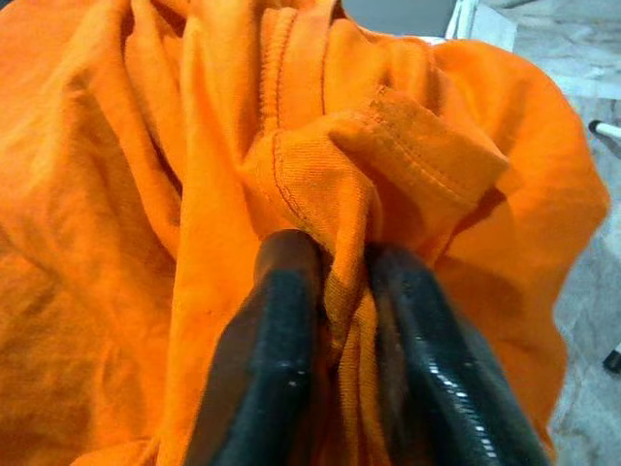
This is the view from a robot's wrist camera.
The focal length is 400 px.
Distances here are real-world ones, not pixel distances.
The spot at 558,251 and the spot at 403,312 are 0.08 metres apart.
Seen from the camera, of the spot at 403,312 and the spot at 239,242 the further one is the spot at 239,242.
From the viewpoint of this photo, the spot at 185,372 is 0.09 metres away.
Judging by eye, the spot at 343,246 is 0.08 metres from the camera.
